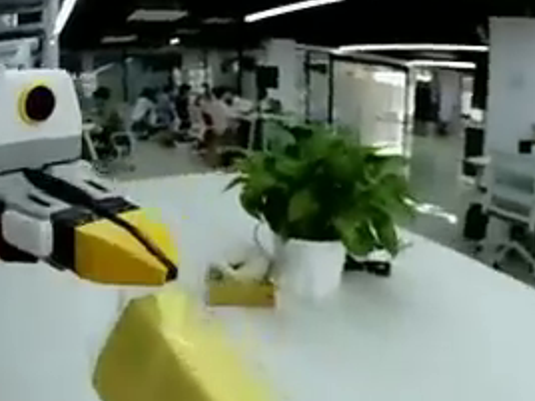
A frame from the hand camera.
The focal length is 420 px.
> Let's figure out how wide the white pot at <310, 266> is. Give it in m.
To fit around the white pot at <310, 266>, the fingers should spread 0.134 metres.
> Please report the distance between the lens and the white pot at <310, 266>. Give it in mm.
Along the camera's viewing axis, the white pot at <310, 266> is 786 millimetres out.
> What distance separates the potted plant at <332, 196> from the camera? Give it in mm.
The z-distance from the camera to the potted plant at <332, 196> is 722 millimetres.
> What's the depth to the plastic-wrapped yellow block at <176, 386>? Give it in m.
From the viewpoint of this photo, the plastic-wrapped yellow block at <176, 386> is 0.187 metres away.
